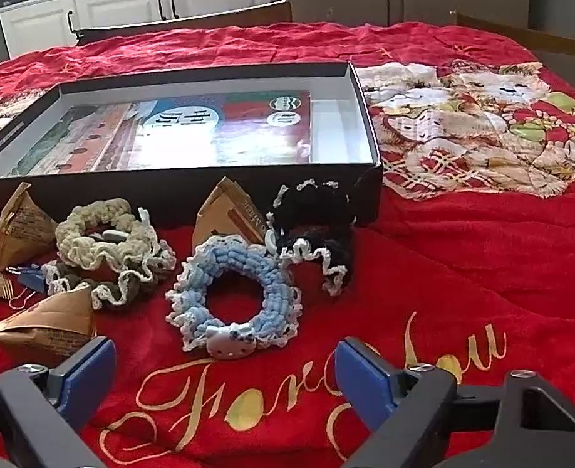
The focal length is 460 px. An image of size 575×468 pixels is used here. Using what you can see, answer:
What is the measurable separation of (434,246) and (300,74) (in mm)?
252

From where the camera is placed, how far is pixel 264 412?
0.183 metres

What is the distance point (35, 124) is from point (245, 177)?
0.277 m

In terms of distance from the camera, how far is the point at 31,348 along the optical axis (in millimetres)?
179

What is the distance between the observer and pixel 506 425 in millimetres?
67

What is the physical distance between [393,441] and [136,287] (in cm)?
19.2

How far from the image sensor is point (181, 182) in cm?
27.8

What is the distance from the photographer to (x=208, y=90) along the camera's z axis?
18.04 inches

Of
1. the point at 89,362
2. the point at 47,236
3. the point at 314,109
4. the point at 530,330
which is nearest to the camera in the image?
the point at 89,362

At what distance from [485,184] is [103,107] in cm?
38.1

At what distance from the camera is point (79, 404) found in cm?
9.5

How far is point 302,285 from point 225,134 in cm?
19.2

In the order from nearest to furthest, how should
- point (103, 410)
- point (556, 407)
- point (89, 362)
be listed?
1. point (556, 407)
2. point (89, 362)
3. point (103, 410)

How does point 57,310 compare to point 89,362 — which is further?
point 57,310

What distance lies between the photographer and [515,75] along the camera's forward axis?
51.0 cm

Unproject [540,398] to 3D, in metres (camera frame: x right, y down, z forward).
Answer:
(0.050, 0.032, 0.078)

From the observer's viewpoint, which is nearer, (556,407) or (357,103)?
(556,407)

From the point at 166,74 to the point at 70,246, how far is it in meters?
0.268

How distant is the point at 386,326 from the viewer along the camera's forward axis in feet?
0.734

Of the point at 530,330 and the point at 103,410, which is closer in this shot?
the point at 103,410

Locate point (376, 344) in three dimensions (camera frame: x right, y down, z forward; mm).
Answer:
(42, 51, 214)

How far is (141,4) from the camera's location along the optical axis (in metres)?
1.764

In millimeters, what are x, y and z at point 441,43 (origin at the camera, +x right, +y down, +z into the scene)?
(235, -278, 629)
